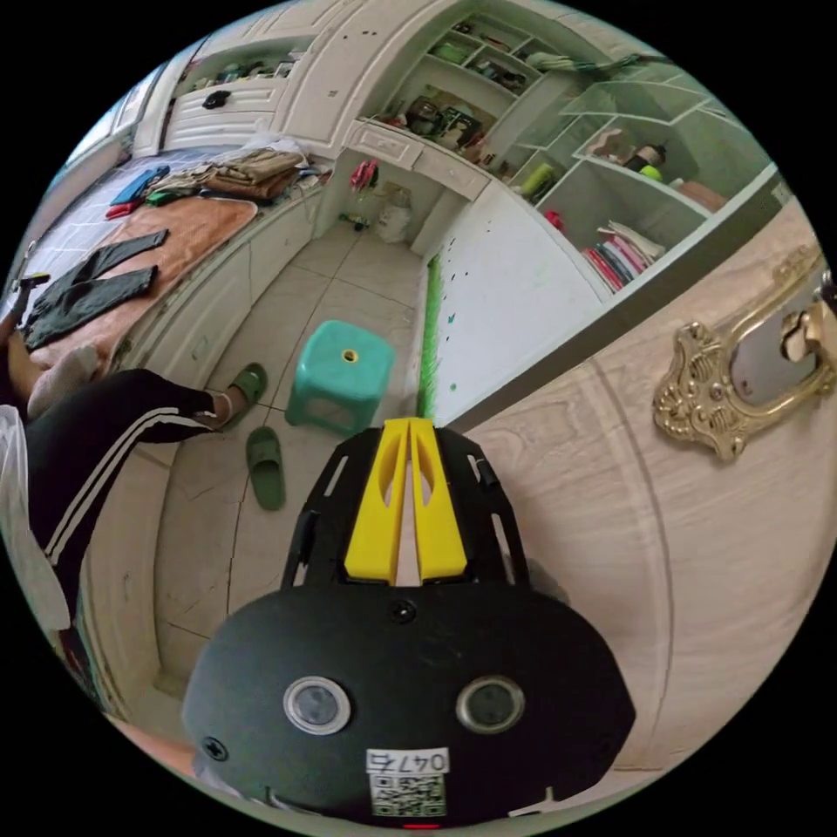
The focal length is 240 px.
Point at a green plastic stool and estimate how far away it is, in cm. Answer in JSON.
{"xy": [347, 367], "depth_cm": 77.5}
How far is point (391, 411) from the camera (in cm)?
119.3
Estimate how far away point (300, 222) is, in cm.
98.8
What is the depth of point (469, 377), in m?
0.732
